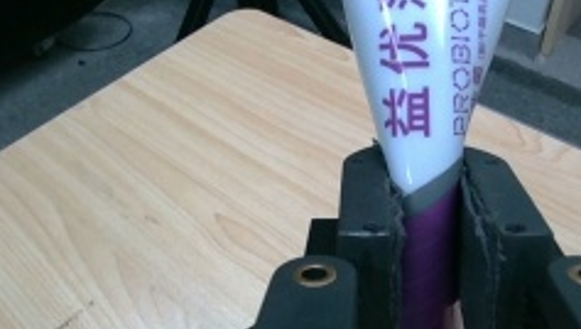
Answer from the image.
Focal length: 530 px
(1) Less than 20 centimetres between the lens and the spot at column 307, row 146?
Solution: No.
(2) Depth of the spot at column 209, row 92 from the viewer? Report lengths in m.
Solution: 0.418 metres.
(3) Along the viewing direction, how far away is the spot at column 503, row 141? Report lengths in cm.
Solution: 35.1 centimetres.
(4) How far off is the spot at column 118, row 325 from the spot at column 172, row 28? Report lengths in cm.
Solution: 142.1 centimetres.
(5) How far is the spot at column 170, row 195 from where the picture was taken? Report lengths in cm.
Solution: 35.3 centimetres.
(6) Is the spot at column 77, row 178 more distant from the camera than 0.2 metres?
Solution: Yes.
